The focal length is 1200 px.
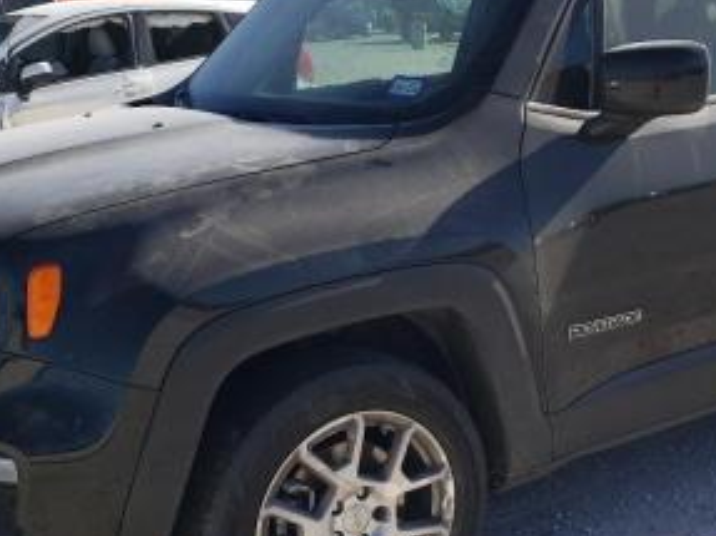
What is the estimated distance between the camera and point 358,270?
2.94 meters

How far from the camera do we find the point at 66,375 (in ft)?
8.95

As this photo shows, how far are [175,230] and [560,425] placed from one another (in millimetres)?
1226

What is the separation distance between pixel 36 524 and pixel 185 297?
61 centimetres

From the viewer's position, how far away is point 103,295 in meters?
2.75

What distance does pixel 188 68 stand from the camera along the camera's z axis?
8898 mm

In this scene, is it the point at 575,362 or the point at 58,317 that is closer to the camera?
the point at 58,317

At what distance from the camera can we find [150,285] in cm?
276

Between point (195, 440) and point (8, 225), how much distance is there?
66cm

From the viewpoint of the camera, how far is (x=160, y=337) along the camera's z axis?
9.01 ft

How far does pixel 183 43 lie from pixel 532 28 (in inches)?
246

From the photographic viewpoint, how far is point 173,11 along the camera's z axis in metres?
9.22

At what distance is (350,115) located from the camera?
344cm

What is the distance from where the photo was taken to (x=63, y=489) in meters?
2.75

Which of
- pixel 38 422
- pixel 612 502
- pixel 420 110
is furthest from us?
pixel 612 502

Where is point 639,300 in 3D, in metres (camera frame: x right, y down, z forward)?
(0.81, 0.09, 3.40)

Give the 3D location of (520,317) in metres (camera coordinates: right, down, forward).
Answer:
(0.44, 0.13, 3.19)

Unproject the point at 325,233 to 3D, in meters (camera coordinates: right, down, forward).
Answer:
(-0.08, -0.08, 2.94)

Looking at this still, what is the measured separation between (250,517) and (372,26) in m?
1.68

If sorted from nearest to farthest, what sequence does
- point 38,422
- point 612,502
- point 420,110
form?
point 38,422 < point 420,110 < point 612,502

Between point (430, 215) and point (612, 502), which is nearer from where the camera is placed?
point (430, 215)

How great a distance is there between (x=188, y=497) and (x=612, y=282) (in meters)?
1.30

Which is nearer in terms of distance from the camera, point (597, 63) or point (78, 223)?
point (78, 223)
